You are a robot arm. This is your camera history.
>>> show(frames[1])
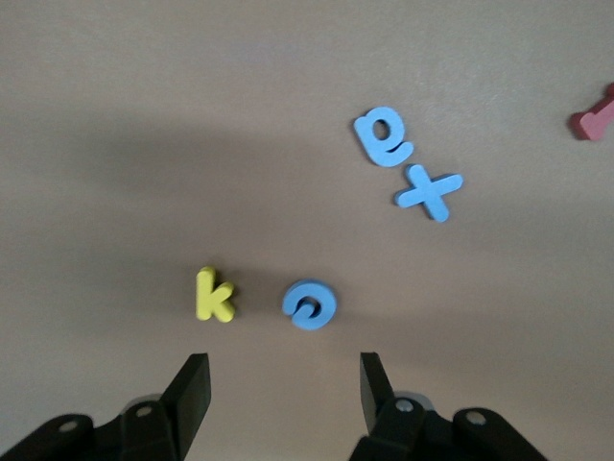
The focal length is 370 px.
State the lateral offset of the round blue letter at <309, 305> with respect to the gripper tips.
0.5 inches right, roughly.
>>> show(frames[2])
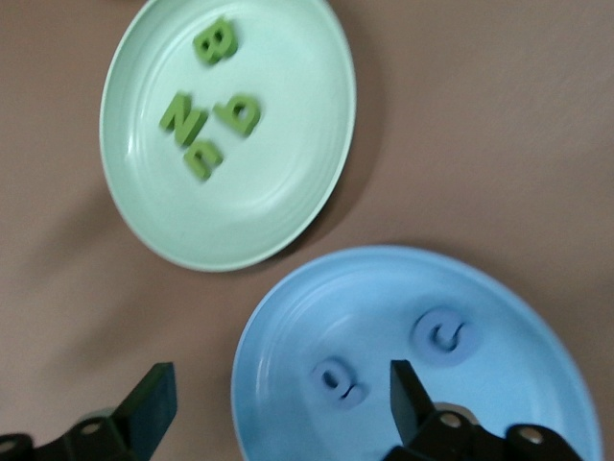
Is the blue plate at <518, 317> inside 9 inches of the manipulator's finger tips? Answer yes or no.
yes
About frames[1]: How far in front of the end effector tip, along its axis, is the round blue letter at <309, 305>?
Around 2.6 inches forward.
